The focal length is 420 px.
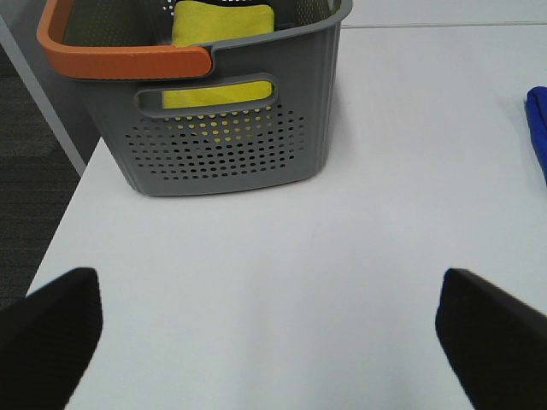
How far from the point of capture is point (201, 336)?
1.130ft

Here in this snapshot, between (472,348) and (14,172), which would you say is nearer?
(472,348)

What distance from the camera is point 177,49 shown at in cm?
29.1

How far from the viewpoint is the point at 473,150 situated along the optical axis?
43.9 cm

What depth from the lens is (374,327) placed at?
0.334 m

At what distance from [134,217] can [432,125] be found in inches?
13.09

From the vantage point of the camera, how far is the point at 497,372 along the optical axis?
9.5cm

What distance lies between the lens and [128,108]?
33.6 cm

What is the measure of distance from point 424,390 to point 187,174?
26.6 centimetres

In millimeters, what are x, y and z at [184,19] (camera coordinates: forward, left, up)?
(526, 109, 207)

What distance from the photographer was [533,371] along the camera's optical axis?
0.269 feet

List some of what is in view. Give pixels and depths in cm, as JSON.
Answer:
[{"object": "orange handle", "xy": [120, 60], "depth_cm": 29.6}, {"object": "yellow cloth", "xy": [222, 21], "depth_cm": 52.4}, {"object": "towel", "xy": [538, 128], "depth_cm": 43.1}]

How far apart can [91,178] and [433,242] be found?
0.360 m

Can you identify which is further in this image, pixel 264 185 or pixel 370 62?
pixel 370 62

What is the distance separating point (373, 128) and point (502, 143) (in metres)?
0.131

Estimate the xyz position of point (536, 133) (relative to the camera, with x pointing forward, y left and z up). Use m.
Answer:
(0.430, -0.267, 0.053)

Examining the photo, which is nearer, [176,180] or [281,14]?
[176,180]

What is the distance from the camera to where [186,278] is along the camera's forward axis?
37.8cm
